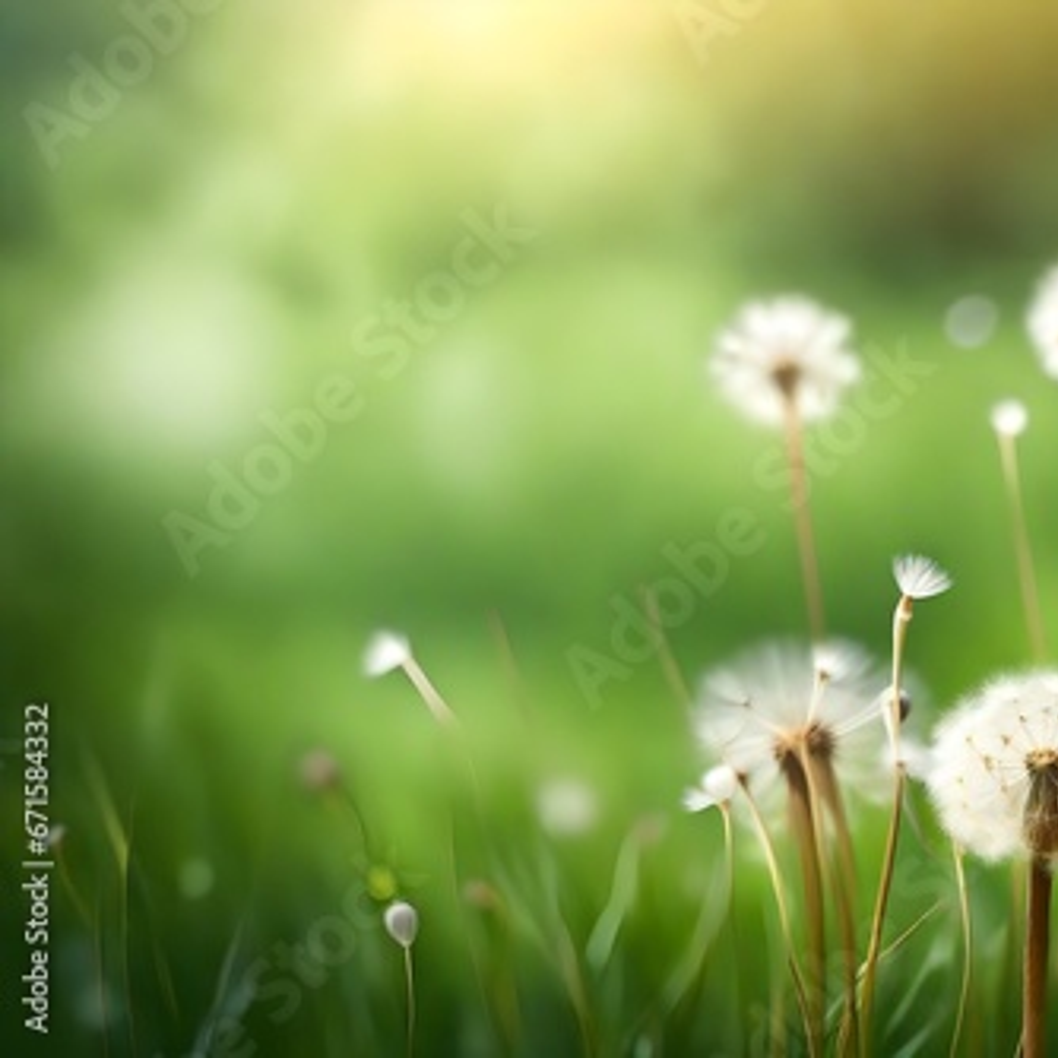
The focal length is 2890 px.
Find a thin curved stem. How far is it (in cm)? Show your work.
Pixel: (1021, 549)
Endpoints: (1005, 435), (1040, 660)
Span in pixels = √((1040 - 1005)² + (660 - 435)²) = 228 px
Real span ≈ 5.0 cm
Depth = focal length × real span / span in pixels = 2890 × 5.0 / 228 = 63.4 cm
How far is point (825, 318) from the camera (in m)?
0.662
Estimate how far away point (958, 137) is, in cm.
68.1
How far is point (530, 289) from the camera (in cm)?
66.8
